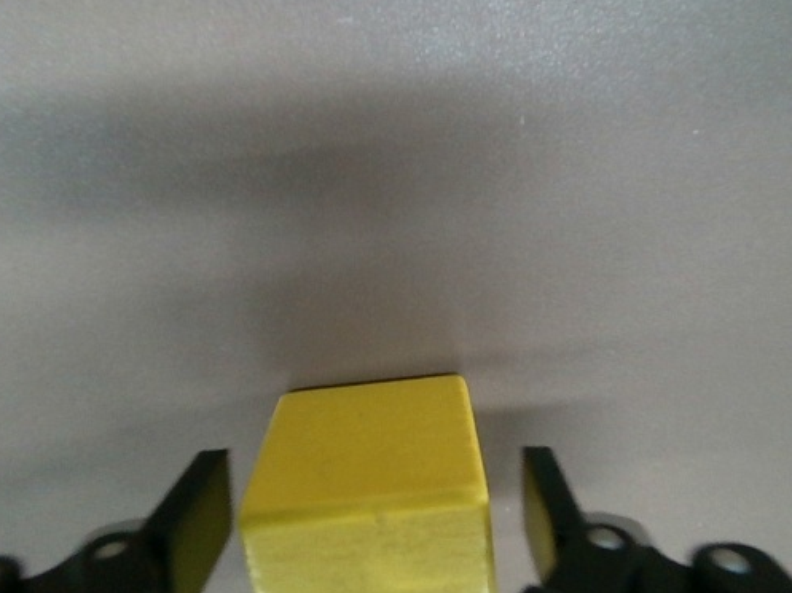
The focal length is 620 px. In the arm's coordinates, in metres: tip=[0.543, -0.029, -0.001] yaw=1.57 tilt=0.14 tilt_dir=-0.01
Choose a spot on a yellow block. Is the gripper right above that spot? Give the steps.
Yellow block: pixel (375, 458)
Spot straight below the gripper: (376, 469)
Offset right in the picture ≈ 0.002 m
Offset up in the picture ≈ 0.022 m
Picture right, in the arm's axes = (cos(yaw), sin(yaw)) = (cos(1.57), sin(1.57)) = (0.001, 1.000)
Picture up, in the arm's axes = (-sin(yaw), cos(yaw)) = (-1.000, 0.001)
Move = offset right × picture right + offset up × picture up = 0.002 × (0.001, 1.000) + 0.022 × (-1.000, 0.001) = (-0.022, 0.002) m
New position = tip + move = (0.543, -0.029) + (-0.022, 0.002) = (0.521, -0.027) m
Distance to move = √((-0.022)² + 0.002²) = 0.022 m
Lined up (within 0.02 m)? 0.022 ≥ 0.02, so no
